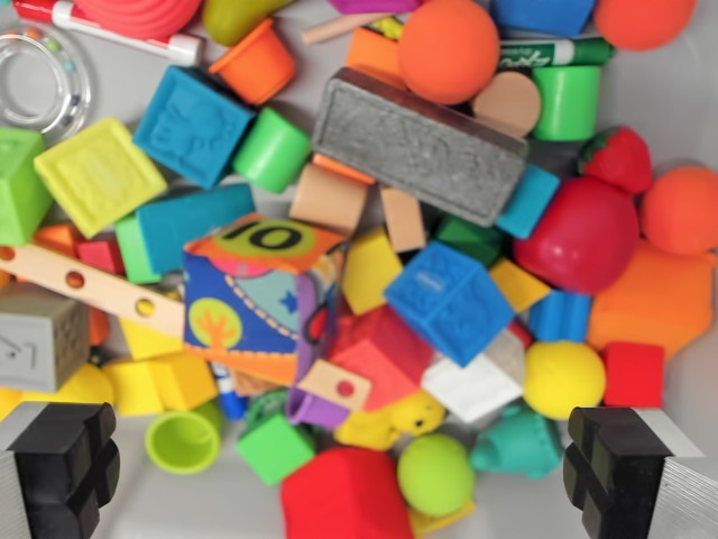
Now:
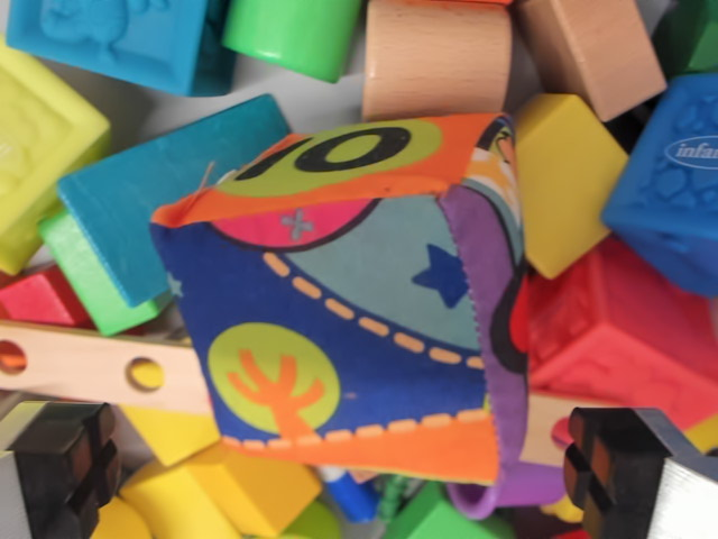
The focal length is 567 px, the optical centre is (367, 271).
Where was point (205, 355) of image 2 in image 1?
[189, 307]
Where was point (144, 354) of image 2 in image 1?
[148, 297]
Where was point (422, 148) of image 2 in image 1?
[302, 248]
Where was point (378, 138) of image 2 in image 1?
[287, 235]
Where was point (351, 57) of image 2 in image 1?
[293, 182]
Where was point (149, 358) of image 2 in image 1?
[150, 300]
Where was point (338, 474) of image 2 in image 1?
[228, 389]
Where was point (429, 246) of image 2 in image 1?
[287, 290]
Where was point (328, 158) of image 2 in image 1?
[262, 241]
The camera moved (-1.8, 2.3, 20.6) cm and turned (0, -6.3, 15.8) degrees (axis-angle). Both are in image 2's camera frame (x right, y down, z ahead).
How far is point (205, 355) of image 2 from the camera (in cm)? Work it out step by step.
Same point in image 1: (189, 307)
Lens distortion: small
Without the rotation = (189, 307) rotated by (0, 6.3, -15.8) degrees = (271, 344)
Parallax in x = 271 - 205 = 66 px
Pixels from centre = 271 - 367 = -96 px
Depth = (focal length * move right - pixels from centre * move ahead) / parallax = (567 * (-1.8) - (-96) * 20.6) / 66 = (-1020.6 - (-1977.6)) / 66 = 957 / 66 = 14.5 cm
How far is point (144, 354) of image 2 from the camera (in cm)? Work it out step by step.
Same point in image 1: (148, 297)
Lens distortion: small
Without the rotation = (148, 297) rotated by (0, 6.3, -15.8) degrees = (231, 344)
Parallax in x = 231 - 144 = 87 px
Pixels from centre = 231 - 367 = -136 px
Depth = (focal length * move right - pixels from centre * move ahead) / parallax = (567 * (-1.8) - (-136) * 20.6) / 87 = (-1020.6 - (-2801.6)) / 87 = 1781 / 87 = 20.5 cm
